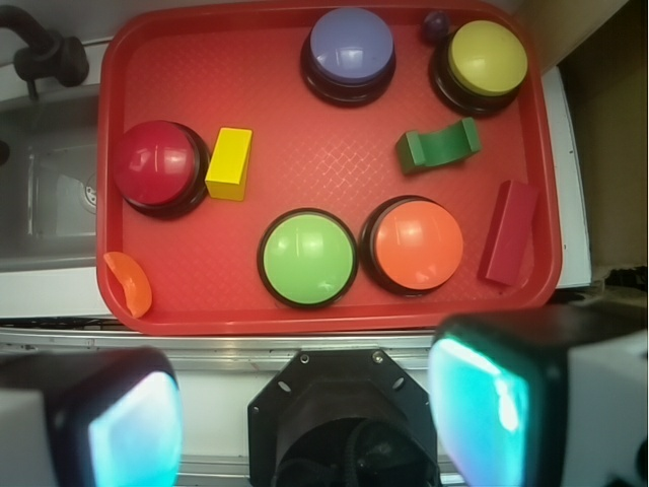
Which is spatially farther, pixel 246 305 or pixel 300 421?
pixel 246 305

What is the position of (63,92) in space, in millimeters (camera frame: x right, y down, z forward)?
(-243, -155, 310)

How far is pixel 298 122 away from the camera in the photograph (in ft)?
1.005

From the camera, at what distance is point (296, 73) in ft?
1.016

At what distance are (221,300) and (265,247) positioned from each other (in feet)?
0.221

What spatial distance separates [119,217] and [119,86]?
12.5cm

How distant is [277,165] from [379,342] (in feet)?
0.590

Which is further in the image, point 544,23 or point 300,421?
point 544,23

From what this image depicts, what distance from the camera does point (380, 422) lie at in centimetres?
19.3

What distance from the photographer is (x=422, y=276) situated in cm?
26.6

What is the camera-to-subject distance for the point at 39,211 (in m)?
0.302

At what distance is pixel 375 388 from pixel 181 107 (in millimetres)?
299

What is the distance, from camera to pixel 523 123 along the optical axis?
1.011ft

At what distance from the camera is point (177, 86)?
1.007 feet

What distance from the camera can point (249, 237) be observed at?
11.74 inches

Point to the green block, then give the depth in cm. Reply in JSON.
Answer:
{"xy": [435, 144], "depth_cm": 29.1}

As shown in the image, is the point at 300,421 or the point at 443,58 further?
the point at 443,58

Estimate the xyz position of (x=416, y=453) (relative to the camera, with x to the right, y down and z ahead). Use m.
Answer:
(0.062, 0.118, 0.187)
